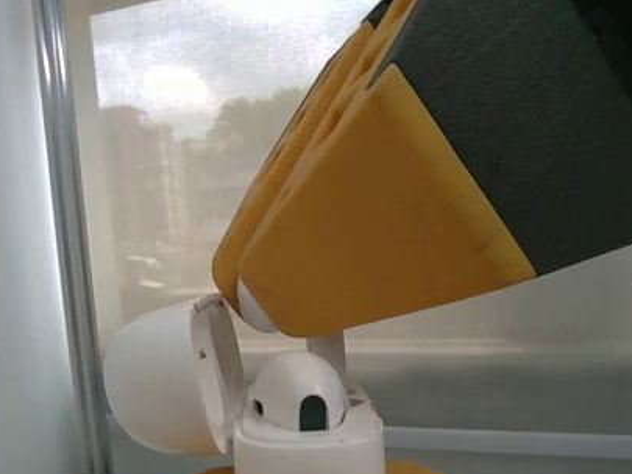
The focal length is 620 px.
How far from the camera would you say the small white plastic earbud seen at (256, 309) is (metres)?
0.101 metres
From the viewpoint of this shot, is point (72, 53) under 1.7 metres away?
yes
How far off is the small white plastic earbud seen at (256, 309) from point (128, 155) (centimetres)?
80.7 centimetres
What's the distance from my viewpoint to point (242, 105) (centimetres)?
80.9 centimetres
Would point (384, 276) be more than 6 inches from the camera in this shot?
no
